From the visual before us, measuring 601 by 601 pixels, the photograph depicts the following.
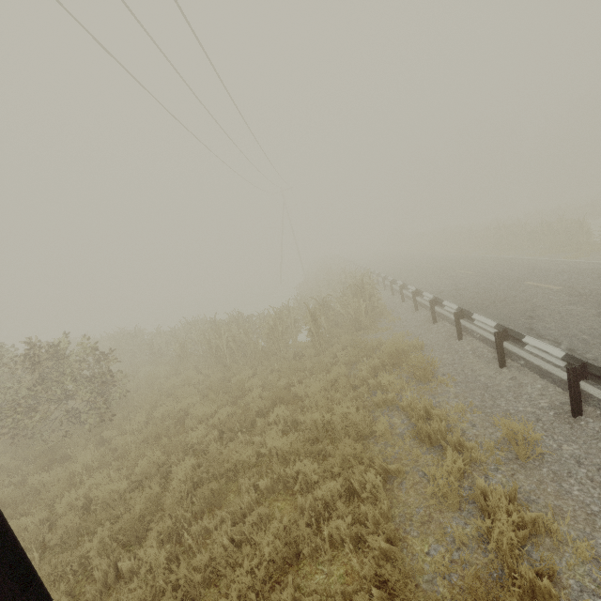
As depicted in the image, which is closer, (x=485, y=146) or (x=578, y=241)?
(x=578, y=241)

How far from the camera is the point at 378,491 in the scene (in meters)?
4.49

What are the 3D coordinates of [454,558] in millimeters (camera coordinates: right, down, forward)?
(1735, 2895, 3375)

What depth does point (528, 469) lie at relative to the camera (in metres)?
4.20

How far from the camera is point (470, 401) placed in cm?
579

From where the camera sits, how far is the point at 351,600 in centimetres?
337

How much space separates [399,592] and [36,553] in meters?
5.49

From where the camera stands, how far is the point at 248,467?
6031 millimetres

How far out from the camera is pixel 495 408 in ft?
18.3

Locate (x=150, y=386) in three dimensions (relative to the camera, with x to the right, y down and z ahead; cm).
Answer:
(-581, 333, 1165)

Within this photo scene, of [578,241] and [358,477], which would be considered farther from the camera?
[578,241]

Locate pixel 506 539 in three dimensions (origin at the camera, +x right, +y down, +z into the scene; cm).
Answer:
(213, 247, 311)

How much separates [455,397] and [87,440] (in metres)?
9.55

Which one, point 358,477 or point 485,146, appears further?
point 485,146

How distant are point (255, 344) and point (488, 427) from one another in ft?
26.3

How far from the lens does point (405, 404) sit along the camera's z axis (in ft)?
20.2

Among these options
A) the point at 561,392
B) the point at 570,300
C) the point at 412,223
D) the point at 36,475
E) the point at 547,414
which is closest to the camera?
the point at 547,414

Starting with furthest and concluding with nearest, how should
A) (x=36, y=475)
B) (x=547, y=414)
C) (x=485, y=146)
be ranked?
1. (x=485, y=146)
2. (x=36, y=475)
3. (x=547, y=414)

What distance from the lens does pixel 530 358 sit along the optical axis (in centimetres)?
666

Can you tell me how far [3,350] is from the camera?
11.0 meters
